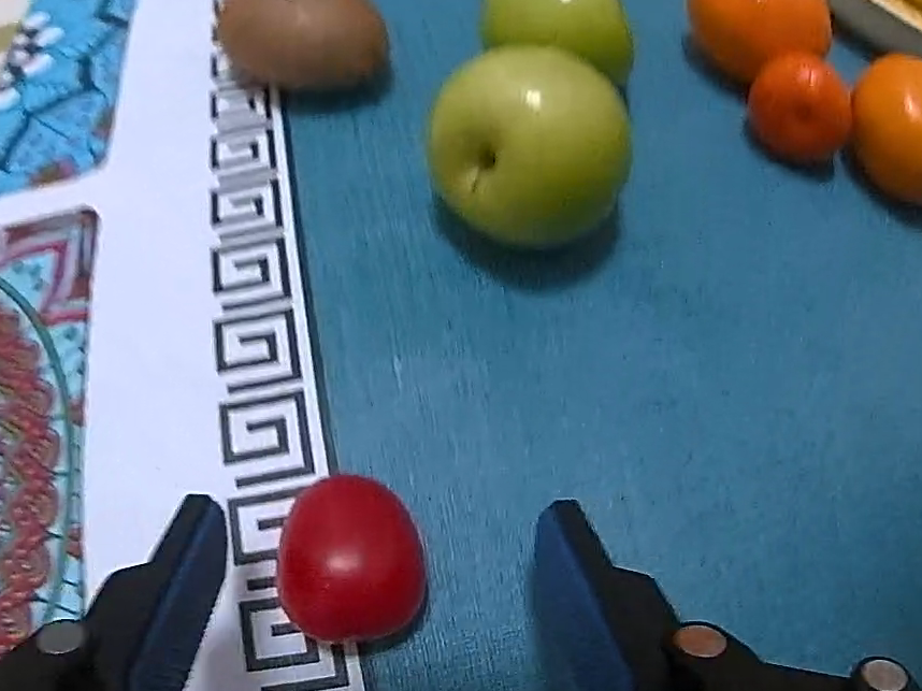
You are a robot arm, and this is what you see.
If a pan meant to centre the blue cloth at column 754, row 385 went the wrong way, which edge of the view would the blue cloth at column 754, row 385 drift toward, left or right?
right

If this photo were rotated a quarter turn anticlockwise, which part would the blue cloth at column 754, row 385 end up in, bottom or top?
top

